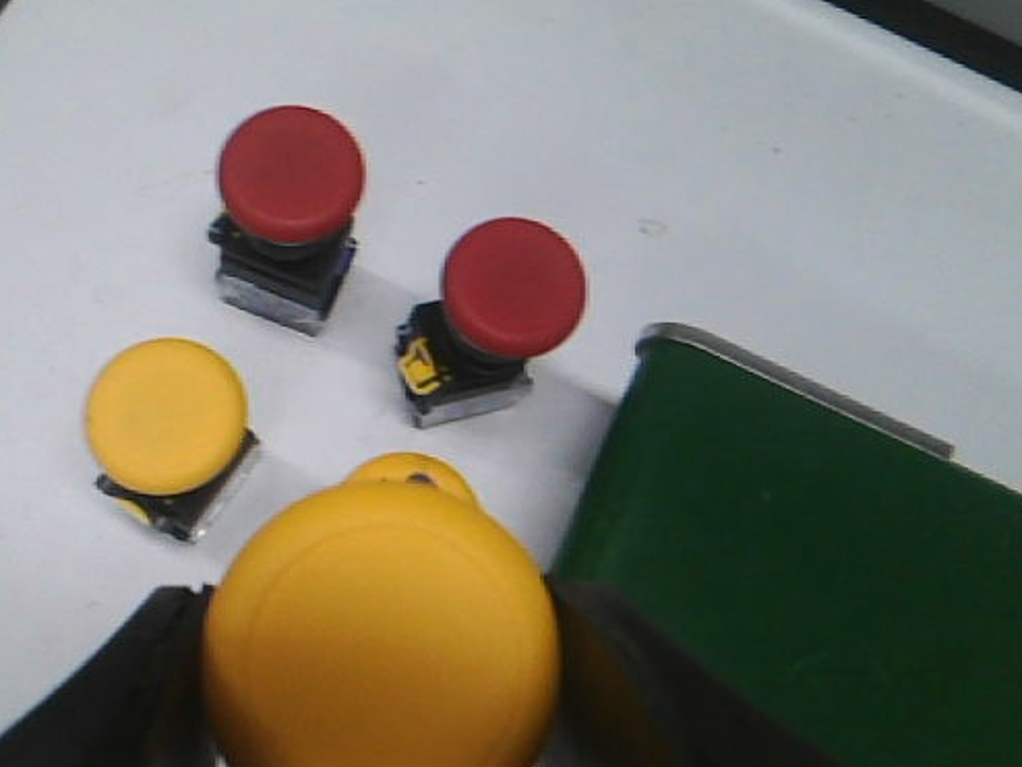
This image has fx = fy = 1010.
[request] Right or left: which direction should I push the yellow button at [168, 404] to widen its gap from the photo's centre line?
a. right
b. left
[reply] b.
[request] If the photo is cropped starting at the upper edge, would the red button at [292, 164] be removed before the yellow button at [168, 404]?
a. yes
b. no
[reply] a.
